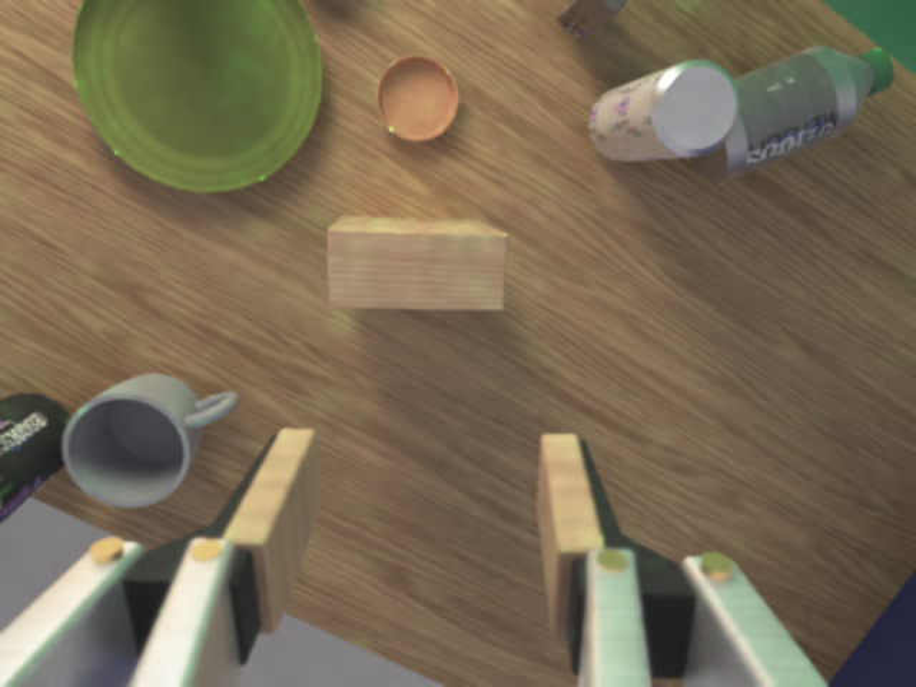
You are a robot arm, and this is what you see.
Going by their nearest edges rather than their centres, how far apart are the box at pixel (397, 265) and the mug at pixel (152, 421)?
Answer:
~4.4 inches
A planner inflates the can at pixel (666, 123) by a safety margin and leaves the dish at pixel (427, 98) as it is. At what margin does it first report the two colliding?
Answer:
~3.9 inches
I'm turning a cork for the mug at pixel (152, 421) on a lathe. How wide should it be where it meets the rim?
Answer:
~2.9 inches
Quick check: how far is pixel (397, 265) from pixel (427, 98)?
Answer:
~6.8 inches
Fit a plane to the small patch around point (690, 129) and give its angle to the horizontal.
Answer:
~0°
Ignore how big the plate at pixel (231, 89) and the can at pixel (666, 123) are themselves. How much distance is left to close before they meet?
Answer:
~7.6 inches
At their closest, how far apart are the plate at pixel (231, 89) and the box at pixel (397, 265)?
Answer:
~2.1 inches
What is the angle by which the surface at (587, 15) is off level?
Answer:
~90°
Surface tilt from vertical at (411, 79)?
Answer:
~90°
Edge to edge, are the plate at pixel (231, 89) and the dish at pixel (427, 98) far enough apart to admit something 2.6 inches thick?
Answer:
no
